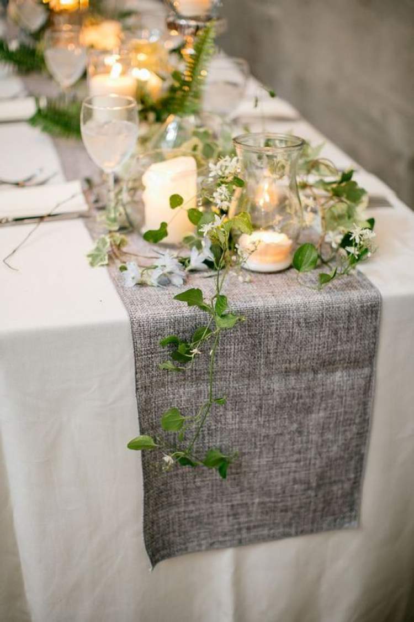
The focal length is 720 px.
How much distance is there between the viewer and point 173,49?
168 cm

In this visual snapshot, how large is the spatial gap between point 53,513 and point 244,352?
0.34m

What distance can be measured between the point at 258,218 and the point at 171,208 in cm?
13

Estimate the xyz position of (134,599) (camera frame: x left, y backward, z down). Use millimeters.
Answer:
(109, -1087, 434)

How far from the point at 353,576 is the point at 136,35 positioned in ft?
4.45

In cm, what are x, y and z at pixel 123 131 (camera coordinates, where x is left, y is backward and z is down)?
(13, -112, -28)

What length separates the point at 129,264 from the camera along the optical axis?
3.20ft

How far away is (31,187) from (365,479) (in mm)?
777

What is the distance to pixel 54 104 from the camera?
1606 millimetres

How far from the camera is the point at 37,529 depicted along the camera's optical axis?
984mm

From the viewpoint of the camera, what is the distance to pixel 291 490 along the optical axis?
1086 millimetres

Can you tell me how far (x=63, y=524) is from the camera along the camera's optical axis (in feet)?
3.26

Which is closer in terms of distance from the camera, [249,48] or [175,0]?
[175,0]

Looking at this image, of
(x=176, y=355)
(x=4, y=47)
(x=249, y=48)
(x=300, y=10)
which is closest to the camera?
(x=176, y=355)

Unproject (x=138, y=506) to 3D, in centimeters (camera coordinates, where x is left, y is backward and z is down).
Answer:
(10, -102, 27)

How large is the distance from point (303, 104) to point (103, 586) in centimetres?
232

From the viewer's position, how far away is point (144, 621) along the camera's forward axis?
1.12m

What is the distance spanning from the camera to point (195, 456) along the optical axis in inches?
39.9

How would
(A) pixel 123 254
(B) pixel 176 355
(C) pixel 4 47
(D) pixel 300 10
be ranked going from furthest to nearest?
(D) pixel 300 10, (C) pixel 4 47, (A) pixel 123 254, (B) pixel 176 355

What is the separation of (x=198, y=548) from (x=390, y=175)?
4.70ft

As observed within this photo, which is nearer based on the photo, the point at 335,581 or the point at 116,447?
the point at 116,447

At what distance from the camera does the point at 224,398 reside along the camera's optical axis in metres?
0.94

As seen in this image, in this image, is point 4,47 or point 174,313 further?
point 4,47
